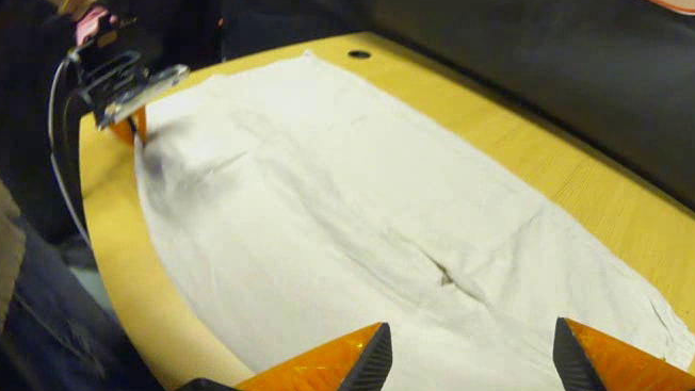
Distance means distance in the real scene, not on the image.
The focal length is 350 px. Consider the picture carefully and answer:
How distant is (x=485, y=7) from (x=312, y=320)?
511 mm

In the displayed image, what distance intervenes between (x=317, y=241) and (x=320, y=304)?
70 mm

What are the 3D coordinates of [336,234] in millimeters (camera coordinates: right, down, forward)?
(-12, 42, 324)

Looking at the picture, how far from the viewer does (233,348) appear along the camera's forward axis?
24.8 centimetres

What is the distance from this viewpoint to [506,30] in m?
0.410

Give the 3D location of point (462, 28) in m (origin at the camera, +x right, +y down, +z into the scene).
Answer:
(0.164, -0.308, 0.468)

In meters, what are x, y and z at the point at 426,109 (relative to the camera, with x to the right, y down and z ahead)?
(0.113, -0.145, 0.481)

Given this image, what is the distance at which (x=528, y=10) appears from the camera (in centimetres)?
36.4

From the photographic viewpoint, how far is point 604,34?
0.297 meters

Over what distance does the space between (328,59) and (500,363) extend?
60.5 centimetres

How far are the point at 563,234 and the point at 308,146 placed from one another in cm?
31.9

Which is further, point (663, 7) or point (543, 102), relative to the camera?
point (543, 102)

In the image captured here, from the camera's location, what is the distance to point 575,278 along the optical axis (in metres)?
0.267

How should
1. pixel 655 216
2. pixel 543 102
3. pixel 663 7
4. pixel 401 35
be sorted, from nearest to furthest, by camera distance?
pixel 663 7
pixel 655 216
pixel 543 102
pixel 401 35

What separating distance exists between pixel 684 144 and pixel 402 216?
389 millimetres

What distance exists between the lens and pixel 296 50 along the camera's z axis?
2.063 ft

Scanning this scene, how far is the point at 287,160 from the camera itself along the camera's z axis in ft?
1.316

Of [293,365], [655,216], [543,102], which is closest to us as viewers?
[293,365]

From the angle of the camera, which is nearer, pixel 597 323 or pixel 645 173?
pixel 597 323

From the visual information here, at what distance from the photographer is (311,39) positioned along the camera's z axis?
73.1 centimetres

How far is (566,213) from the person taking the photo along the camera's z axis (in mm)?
326

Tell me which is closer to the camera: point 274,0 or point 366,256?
point 366,256

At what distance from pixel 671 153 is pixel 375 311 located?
438mm
